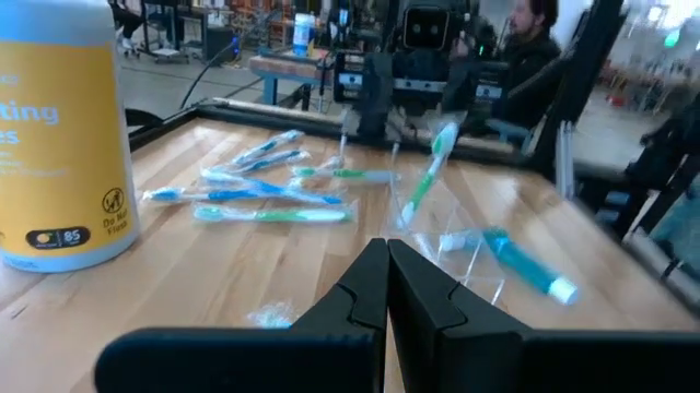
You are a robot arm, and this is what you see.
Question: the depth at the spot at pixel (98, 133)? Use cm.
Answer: 28.7 cm

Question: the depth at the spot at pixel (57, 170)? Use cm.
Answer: 27.1 cm

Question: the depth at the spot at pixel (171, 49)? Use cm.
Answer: 417.0 cm

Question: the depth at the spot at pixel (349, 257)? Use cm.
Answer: 34.1 cm

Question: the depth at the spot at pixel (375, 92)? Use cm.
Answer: 41.8 cm

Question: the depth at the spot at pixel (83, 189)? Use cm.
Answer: 28.6 cm

